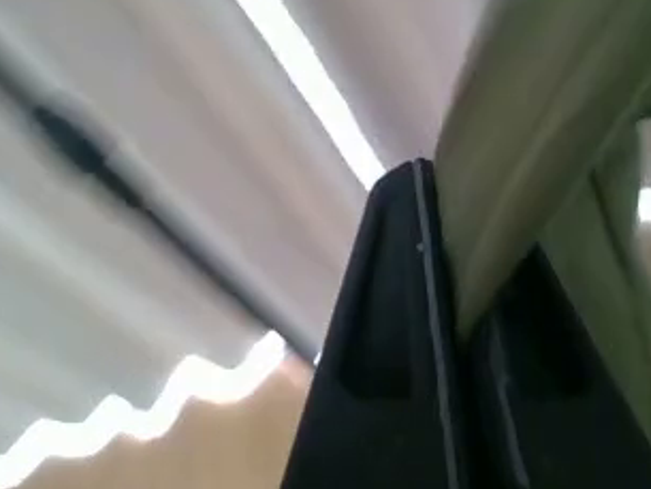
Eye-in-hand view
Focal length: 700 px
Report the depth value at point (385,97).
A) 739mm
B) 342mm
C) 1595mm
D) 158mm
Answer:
A) 739mm
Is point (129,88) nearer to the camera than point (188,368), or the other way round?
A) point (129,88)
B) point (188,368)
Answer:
A) point (129,88)
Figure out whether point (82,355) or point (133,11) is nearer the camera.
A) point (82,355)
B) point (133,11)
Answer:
B) point (133,11)
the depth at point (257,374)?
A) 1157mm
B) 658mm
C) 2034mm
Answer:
A) 1157mm
